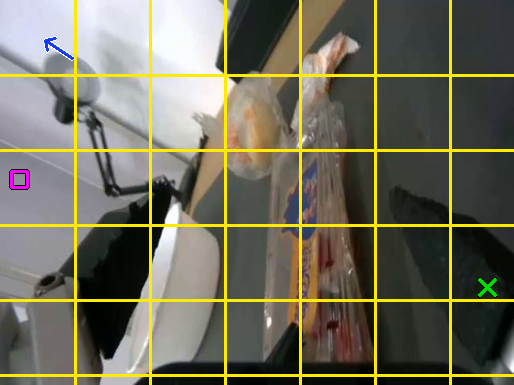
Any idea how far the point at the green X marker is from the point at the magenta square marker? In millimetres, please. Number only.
1435
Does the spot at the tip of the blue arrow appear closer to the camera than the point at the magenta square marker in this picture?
yes
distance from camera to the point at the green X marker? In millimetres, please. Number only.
72
